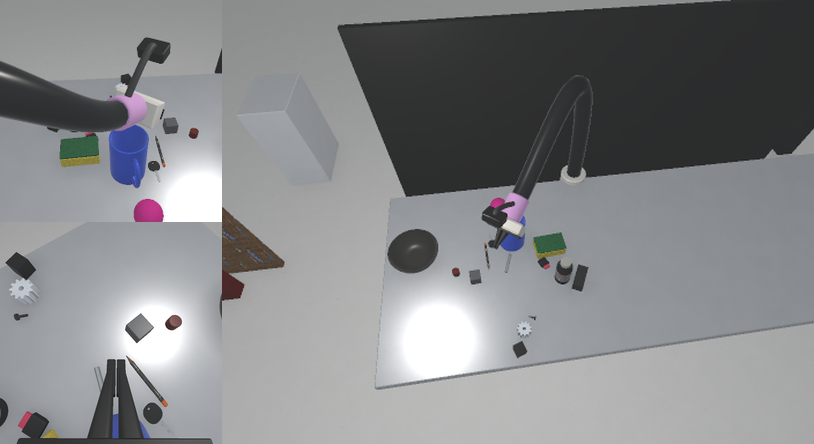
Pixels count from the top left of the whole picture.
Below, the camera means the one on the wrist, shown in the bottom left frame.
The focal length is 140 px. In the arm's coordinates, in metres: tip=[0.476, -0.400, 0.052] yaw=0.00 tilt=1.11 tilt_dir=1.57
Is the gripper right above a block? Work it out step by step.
Block: pixel (138, 328)
Going straight down, the gripper lands at: (115, 365)
Error right in the image: about 0.035 m
Error up in the image: about 0.056 m
Image right, in the arm's axes = (cos(yaw), sin(yaw)) = (cos(0.00), sin(0.00)) = (1.000, 0.000)
Image up, in the arm's axes = (-sin(yaw), cos(yaw)) = (0.000, 1.000)
Move = error right * image right + error up * image up = 0.035 * (1.000, 0.000) + 0.056 * (0.000, 1.000) = (0.035, 0.056) m
Goal = tip + move = (0.476, -0.400) + (0.035, 0.056) = (0.511, -0.344) m
Length of the move = sqrt(0.035^2 + 0.056^2) = 0.066 m
Lined up (within 0.02 m)? 0.066 >= 0.02, so no
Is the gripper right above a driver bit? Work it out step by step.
Driver bit: pixel (99, 377)
Going straight down, the gripper lands at: (115, 365)
Error right in the image: about -0.027 m
Error up in the image: about -0.019 m
Image right, in the arm's axes = (cos(yaw), sin(yaw)) = (cos(0.00), sin(0.00)) = (1.000, 0.000)
Image up, in the arm's axes = (-sin(yaw), cos(yaw)) = (0.000, 1.000)
Move = error right * image right + error up * image up = -0.027 * (1.000, 0.000) + (-0.019) * (0.000, 1.000) = (-0.027, -0.019) m
Goal = tip + move = (0.476, -0.400) + (-0.027, -0.019) = (0.449, -0.419) m
Length of the move = sqrt((-0.027)^2 + (-0.019)^2) = 0.033 m
Lined up (within 0.02 m)? 0.033 >= 0.02, so no
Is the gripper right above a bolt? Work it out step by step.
Bolt: pixel (18, 316)
Going straight down, the gripper lands at: (115, 365)
Error right in the image: about -0.170 m
Error up in the image: about 0.082 m
Image right, in the arm's axes = (cos(yaw), sin(yaw)) = (cos(0.00), sin(0.00)) = (1.000, 0.000)
Image up, in the arm's axes = (-sin(yaw), cos(yaw)) = (0.000, 1.000)
Move = error right * image right + error up * image up = -0.170 * (1.000, 0.000) + 0.082 * (0.000, 1.000) = (-0.170, 0.082) m
Goal = tip + move = (0.476, -0.400) + (-0.170, 0.082) = (0.306, -0.318) m
Length of the move = sqrt((-0.170)^2 + 0.082^2) = 0.189 m
Lined up (within 0.02 m)? 0.189 >= 0.02, so no
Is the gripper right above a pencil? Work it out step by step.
Pencil: pixel (147, 382)
Going straight down, the gripper lands at: (115, 365)
Error right in the image: about 0.050 m
Error up in the image: about -0.026 m
Image right, in the arm's axes = (cos(yaw), sin(yaw)) = (cos(0.00), sin(0.00)) = (1.000, 0.000)
Image up, in the arm's axes = (-sin(yaw), cos(yaw)) = (0.000, 1.000)
Move = error right * image right + error up * image up = 0.050 * (1.000, 0.000) + (-0.026) * (0.000, 1.000) = (0.050, -0.026) m
Goal = tip + move = (0.476, -0.400) + (0.050, -0.026) = (0.526, -0.426) m
Length of the move = sqrt(0.050^2 + (-0.026)^2) = 0.056 m
Lined up (within 0.02 m)? 0.056 >= 0.02, so no
